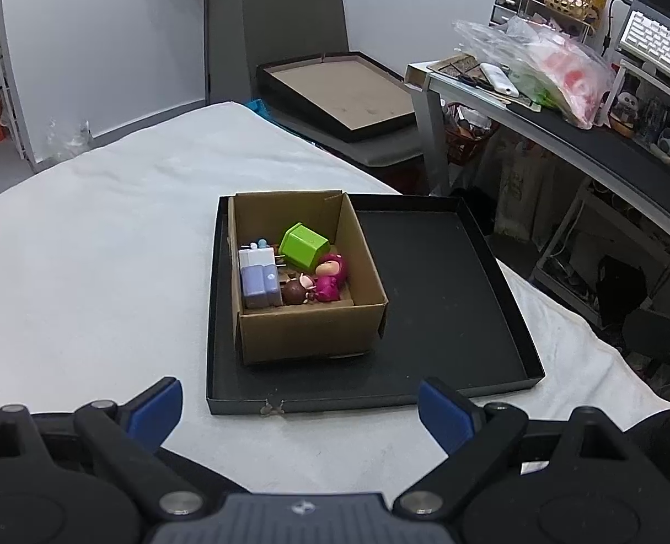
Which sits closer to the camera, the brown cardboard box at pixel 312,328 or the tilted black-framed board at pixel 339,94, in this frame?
the brown cardboard box
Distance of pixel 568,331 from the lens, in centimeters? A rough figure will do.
51 centimeters
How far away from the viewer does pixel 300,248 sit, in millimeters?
494 millimeters
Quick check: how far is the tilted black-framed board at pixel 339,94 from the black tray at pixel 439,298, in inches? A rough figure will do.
26 inches
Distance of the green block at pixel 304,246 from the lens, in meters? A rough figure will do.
0.49 meters
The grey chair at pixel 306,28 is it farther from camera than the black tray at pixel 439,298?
yes
